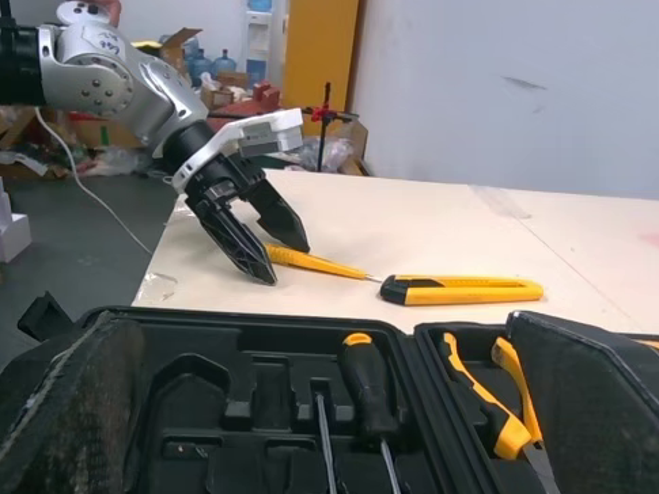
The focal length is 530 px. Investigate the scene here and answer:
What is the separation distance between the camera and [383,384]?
278 mm

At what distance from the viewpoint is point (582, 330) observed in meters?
0.082

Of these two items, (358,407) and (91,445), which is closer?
(91,445)

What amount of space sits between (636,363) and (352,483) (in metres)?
0.175

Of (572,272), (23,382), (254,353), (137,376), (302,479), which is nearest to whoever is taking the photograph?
(23,382)

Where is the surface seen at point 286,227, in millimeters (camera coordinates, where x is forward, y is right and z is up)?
(462, -38, 17)

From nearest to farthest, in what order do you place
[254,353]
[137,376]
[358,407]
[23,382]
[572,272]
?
[23,382] < [137,376] < [358,407] < [254,353] < [572,272]

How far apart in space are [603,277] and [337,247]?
0.824 feet

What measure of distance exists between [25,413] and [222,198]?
356 mm

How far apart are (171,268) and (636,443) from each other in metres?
0.386

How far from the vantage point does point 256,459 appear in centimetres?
22.5

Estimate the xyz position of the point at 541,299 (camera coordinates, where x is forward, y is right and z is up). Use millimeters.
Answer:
(454, 176, -44)

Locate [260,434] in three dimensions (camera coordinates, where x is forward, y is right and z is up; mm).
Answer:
(252, -34, -91)

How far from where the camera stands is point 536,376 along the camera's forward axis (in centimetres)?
9.4

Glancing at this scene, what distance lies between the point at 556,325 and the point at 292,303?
31.5cm

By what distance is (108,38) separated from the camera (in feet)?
1.238

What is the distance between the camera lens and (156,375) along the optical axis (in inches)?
10.49

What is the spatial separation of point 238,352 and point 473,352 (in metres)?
0.144

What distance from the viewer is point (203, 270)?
42.0 centimetres

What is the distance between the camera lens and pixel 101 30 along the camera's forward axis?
0.376 m

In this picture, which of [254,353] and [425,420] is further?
[254,353]

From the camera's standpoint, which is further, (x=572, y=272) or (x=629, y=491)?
(x=572, y=272)

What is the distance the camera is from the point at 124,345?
8.6 cm
